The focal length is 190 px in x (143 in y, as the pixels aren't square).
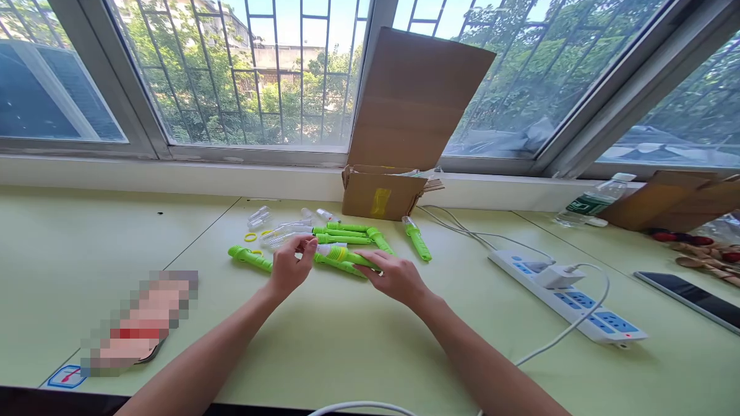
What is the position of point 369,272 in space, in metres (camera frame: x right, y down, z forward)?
(-0.004, 0.147, 0.350)

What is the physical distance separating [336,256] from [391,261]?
0.090m

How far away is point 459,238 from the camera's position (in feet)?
2.063

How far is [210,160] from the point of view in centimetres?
56.6

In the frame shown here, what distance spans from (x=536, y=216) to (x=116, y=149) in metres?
1.547

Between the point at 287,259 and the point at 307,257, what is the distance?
0.033m

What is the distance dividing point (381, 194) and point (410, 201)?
3.49 inches

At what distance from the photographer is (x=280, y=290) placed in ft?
0.906

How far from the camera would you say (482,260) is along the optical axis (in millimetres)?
570

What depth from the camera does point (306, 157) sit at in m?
0.646

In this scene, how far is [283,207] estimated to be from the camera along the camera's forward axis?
572mm

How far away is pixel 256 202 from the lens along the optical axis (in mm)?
605

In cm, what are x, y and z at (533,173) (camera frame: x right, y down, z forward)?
(59.2, -17.7, 90.1)

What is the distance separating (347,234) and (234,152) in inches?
21.36

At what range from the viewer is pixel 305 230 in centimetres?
48.5

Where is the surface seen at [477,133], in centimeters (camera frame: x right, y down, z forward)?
(47.7, -45.8, 102.9)

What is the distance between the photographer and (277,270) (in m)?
0.279

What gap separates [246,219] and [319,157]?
367 millimetres
